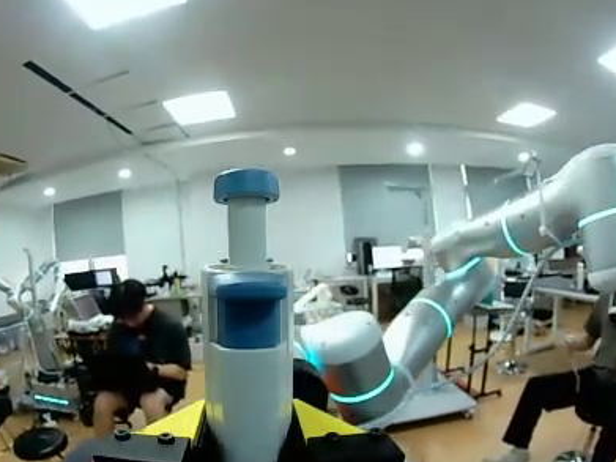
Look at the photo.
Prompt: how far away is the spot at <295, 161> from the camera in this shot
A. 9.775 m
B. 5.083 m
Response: B.

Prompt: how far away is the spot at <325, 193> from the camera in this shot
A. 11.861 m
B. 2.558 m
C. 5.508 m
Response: C.

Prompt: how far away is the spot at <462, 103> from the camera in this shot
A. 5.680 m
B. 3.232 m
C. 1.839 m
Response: B.

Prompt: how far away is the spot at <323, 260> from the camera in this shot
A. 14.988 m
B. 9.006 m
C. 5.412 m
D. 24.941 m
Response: C.

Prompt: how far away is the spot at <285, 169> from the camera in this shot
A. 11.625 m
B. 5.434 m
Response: B.

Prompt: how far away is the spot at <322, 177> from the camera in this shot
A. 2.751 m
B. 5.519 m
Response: B.

